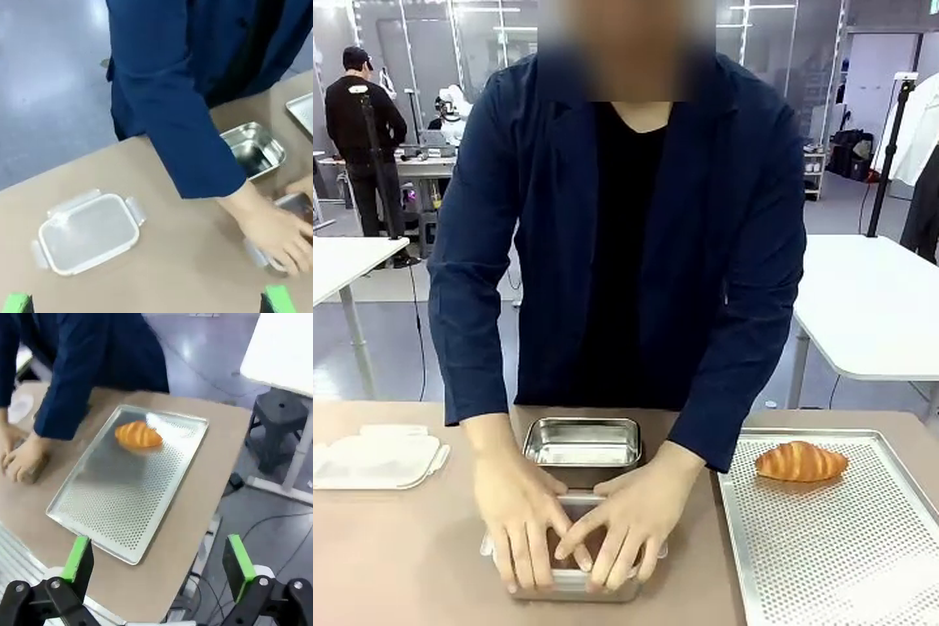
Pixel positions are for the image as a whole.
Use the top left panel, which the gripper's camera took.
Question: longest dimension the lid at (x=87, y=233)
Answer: 22.5 centimeters.

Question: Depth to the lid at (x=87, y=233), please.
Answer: About 79.6 centimeters.

